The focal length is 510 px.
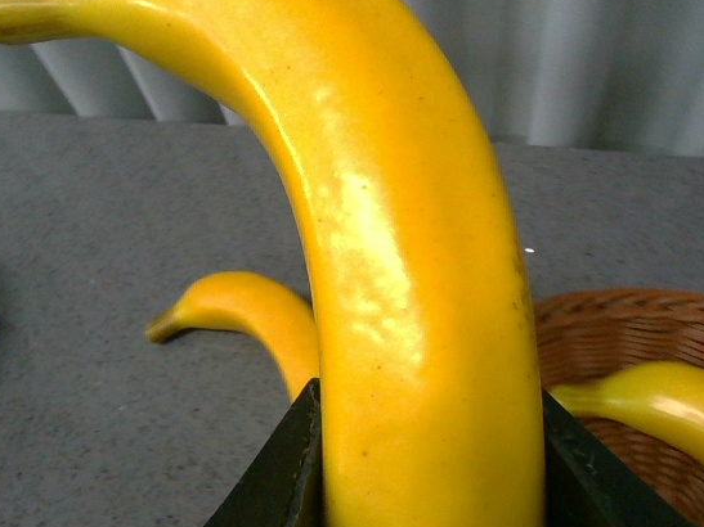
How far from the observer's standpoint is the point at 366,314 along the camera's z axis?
7.0 centimetres

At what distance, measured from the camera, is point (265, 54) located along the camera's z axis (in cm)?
7.7

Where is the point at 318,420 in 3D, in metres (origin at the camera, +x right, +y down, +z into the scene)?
(-0.005, 0.025, 0.081)

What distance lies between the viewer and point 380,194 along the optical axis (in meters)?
0.070

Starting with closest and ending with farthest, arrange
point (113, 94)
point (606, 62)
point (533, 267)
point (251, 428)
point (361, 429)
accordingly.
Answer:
point (361, 429) < point (251, 428) < point (533, 267) < point (606, 62) < point (113, 94)

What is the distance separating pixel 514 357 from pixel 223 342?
29.7 centimetres

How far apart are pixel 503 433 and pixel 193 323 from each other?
0.987 ft

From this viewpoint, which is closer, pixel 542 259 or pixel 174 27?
pixel 174 27

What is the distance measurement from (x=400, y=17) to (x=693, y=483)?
0.849 ft

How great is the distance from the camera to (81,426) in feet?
1.052

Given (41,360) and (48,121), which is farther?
(48,121)

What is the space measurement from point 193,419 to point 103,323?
11.6cm

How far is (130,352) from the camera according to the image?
1.151ft

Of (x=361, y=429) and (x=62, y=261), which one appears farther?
(x=62, y=261)

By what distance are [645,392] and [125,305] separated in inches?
13.31

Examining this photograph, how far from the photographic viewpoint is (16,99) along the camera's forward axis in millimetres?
589

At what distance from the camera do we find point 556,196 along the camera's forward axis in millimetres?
378

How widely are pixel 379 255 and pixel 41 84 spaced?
641 millimetres

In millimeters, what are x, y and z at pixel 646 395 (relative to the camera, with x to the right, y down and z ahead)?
(136, 61, 232)

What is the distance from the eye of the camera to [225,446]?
0.970 ft

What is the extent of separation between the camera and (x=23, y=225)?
0.461m

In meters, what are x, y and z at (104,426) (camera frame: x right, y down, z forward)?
(-0.154, 0.102, 0.318)

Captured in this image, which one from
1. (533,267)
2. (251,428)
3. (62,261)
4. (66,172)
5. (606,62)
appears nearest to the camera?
(251,428)
